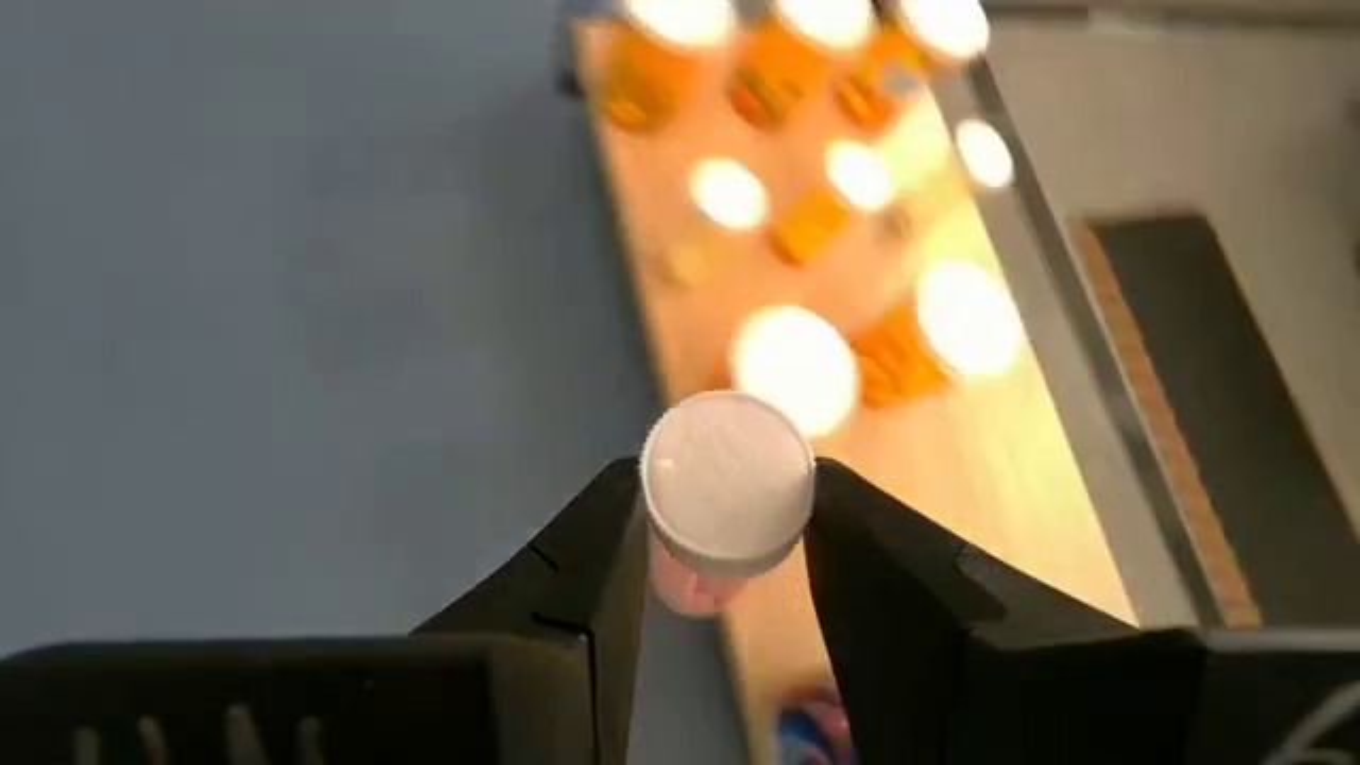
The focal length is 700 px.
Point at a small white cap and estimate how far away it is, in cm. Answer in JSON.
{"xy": [725, 188], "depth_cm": 25.9}
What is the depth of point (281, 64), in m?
0.335
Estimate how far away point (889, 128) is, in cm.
37.7
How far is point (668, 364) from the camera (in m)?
0.298
